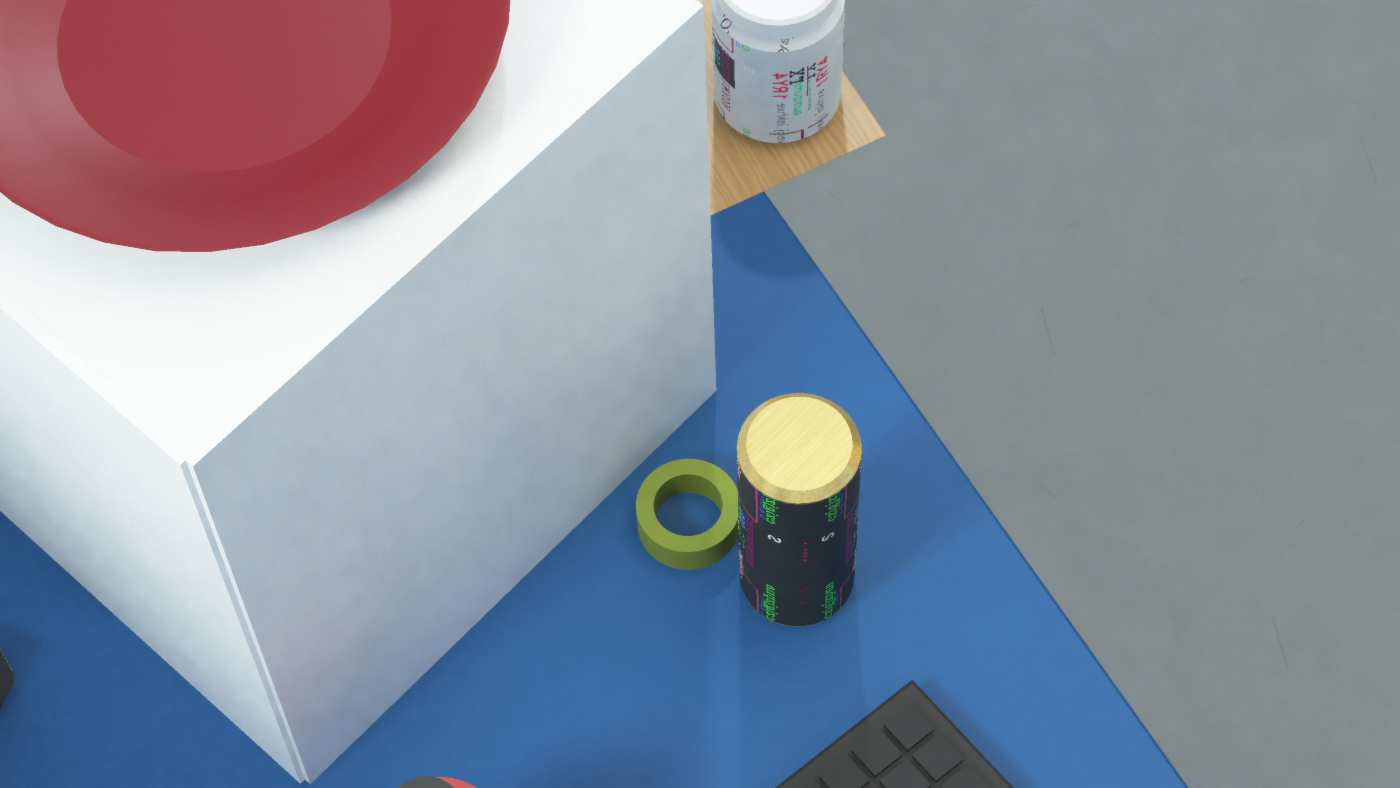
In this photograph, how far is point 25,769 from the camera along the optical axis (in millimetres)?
1345

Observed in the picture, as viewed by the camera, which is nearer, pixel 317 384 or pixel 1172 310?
pixel 317 384

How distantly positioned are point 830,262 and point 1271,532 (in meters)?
0.402

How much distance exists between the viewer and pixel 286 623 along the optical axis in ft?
3.977

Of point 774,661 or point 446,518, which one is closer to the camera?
point 446,518

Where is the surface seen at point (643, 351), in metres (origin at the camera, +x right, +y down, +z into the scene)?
(-0.025, -0.019, 1.330)

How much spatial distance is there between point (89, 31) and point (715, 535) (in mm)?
386

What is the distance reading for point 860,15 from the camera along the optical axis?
2.461 metres

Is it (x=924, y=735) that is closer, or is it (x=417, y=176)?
(x=417, y=176)

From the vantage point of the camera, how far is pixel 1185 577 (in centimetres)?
221.0

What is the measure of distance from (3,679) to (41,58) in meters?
0.334

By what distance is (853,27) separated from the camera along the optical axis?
96.66 inches

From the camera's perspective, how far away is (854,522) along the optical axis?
1.308 meters

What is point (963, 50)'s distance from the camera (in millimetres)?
2442

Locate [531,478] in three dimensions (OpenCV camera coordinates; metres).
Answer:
(-0.074, 0.037, 1.319)

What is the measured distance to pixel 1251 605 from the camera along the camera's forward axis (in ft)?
7.211

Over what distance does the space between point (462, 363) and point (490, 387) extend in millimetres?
38

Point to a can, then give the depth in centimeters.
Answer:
(798, 508), 126.0 centimeters
